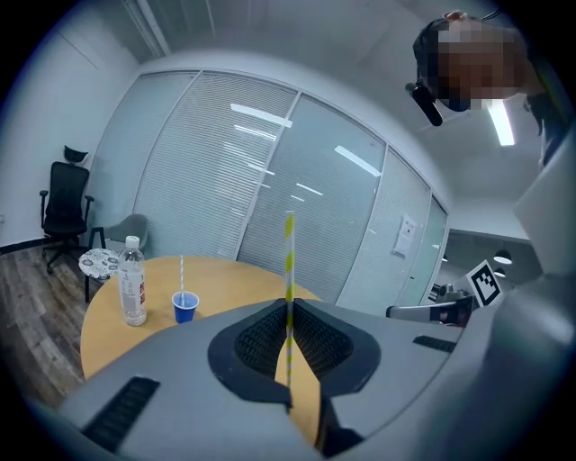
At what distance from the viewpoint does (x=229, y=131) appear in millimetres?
940

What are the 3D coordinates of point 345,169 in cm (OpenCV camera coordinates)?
(53.5, -57.5, 114.2)

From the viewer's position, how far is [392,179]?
125.2 cm

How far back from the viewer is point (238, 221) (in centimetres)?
103.8

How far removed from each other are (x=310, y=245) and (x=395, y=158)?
1.47 m

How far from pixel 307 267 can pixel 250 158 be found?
1.04m

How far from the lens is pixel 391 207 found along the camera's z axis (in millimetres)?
1281

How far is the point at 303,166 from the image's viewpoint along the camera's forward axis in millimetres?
1076

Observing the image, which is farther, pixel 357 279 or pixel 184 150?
pixel 357 279

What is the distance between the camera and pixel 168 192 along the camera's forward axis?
2.968ft

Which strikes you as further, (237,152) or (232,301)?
(237,152)

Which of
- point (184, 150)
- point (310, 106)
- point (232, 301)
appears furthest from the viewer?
point (310, 106)

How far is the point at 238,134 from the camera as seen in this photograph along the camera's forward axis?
37.69 inches

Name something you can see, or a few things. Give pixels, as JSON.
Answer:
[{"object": "straw", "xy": [289, 261]}]

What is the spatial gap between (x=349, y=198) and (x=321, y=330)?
50.88 inches

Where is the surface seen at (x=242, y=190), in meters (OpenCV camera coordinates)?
(-0.353, -0.326, 1.019)

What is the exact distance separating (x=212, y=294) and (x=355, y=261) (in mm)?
1241

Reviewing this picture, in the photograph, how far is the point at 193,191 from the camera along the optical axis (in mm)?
949
